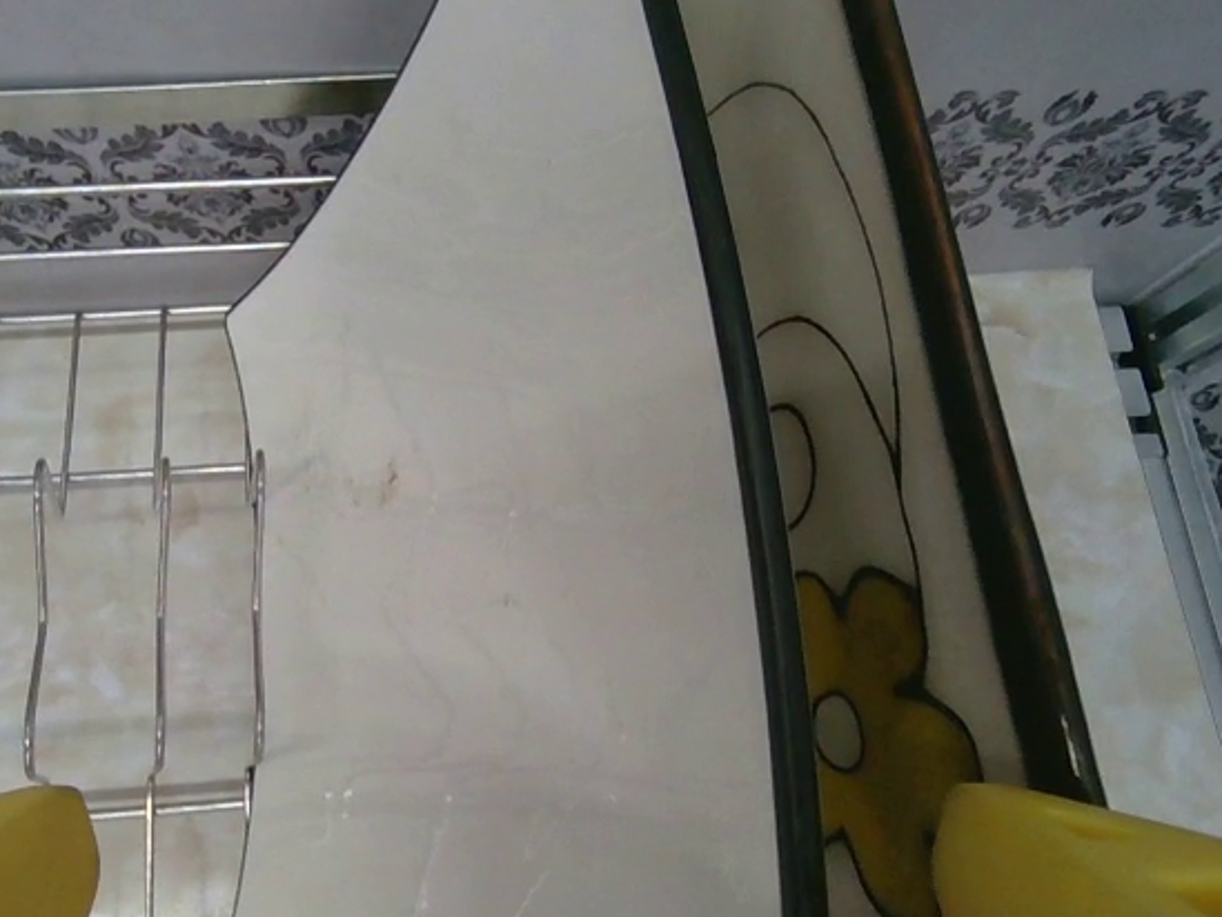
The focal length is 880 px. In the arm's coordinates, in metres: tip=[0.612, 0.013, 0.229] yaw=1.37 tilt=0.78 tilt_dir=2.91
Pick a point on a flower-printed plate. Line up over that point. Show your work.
Flower-printed plate: pixel (866, 691)
Spot straight below the gripper: (490, 805)
Offset right in the image ≈ 0.049 m
Offset up in the image ≈ 0.017 m
Image right, in the arm's axes = (cos(yaw), sin(yaw)) = (cos(1.37), sin(1.37)) = (0.199, 0.980)
Image up, in the arm's axes = (-sin(yaw), cos(yaw)) = (-0.980, 0.199)
Move = offset right × image right + offset up × image up = 0.049 × (0.199, 0.980) + 0.017 × (-0.980, 0.199) = (-0.007, 0.051) m
Goal = tip + move = (0.612, 0.013) + (-0.007, 0.051) = (0.605, 0.064) m
Distance to move = √((-0.007)² + 0.051²) = 0.051 m
Lined up before the move (within 0.02 m)? 0.051 ≥ 0.02, so no
